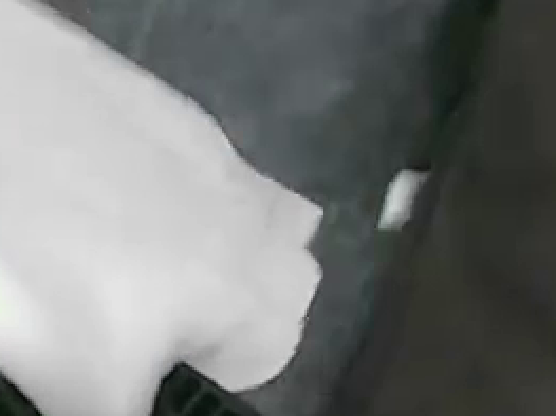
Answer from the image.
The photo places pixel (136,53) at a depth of 10.7 inches.
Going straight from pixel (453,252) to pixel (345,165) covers 1.6 inches.
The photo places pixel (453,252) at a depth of 10.6 inches.
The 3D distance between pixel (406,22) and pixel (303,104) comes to 1.6 inches.
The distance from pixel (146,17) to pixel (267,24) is 1.4 inches.
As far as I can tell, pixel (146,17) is 10.7 inches from the camera.
